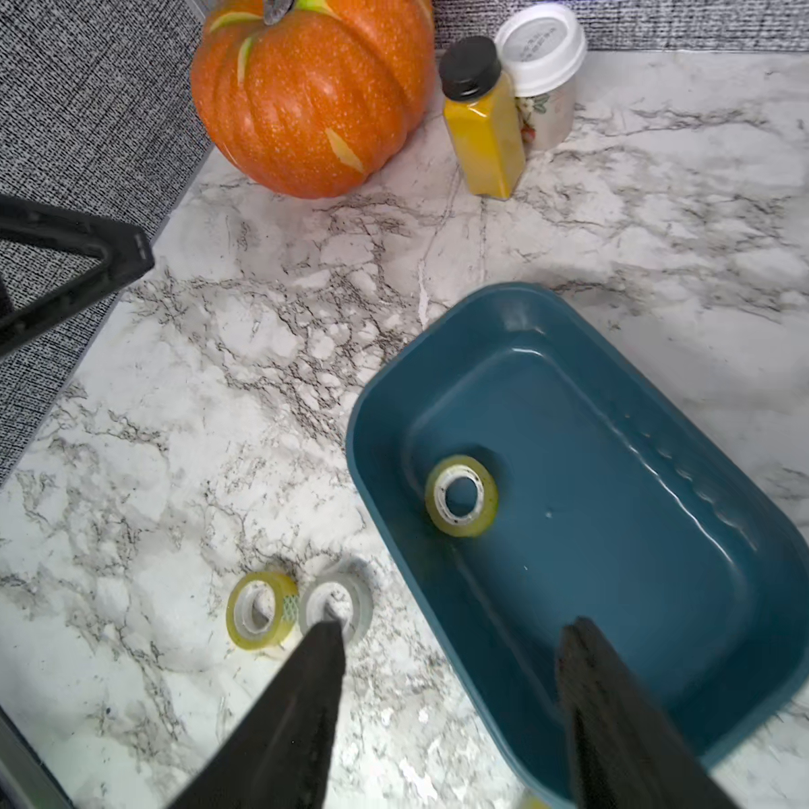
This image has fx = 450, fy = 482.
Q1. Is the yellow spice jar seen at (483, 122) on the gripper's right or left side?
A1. Right.

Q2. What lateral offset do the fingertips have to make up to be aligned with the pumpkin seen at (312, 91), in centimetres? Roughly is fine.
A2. Left 11 cm.

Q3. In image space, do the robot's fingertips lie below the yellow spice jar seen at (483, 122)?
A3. Yes.

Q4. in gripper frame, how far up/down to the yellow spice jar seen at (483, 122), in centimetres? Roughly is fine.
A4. Up 11 cm.

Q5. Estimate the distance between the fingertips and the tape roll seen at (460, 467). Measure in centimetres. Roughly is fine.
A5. 21 cm.

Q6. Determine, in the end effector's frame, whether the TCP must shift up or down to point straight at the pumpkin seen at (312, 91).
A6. Up.

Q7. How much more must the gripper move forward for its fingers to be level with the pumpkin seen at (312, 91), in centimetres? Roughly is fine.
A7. 34 cm.

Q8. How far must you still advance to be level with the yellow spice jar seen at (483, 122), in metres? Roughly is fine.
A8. 0.32 m.

